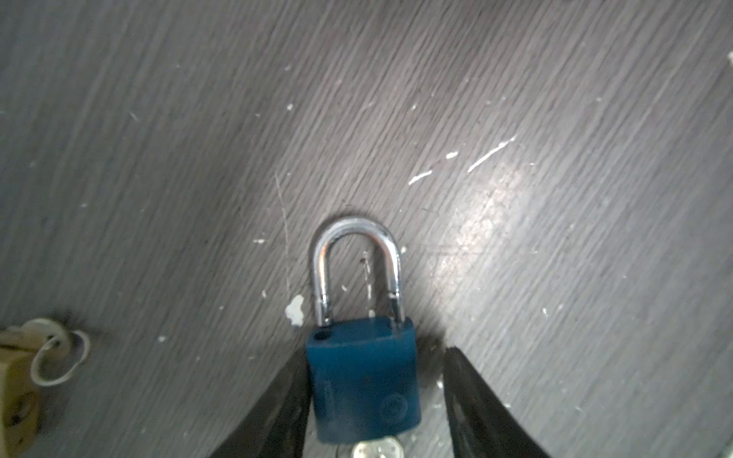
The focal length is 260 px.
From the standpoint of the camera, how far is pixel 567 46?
3.58 inches

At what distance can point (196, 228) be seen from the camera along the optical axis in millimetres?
90

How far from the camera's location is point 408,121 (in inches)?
3.57

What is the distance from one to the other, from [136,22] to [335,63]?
65mm

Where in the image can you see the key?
(379, 449)

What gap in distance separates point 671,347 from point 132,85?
22.5 centimetres

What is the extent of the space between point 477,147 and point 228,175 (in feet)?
0.292

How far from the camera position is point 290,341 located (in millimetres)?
97

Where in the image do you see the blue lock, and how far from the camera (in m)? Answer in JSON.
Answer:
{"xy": [363, 381], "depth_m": 0.084}

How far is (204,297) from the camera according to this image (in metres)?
0.093

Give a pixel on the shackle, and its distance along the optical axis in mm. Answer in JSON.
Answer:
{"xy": [357, 254], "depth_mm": 95}

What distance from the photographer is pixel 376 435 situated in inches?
3.37

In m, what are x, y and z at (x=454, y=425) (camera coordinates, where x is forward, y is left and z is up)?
(0.088, -0.027, -0.066)

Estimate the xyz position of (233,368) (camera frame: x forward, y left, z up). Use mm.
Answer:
(97, 54, -53)

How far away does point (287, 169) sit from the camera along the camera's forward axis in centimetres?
9.0

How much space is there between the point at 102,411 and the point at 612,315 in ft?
0.657

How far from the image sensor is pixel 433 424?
0.104 metres
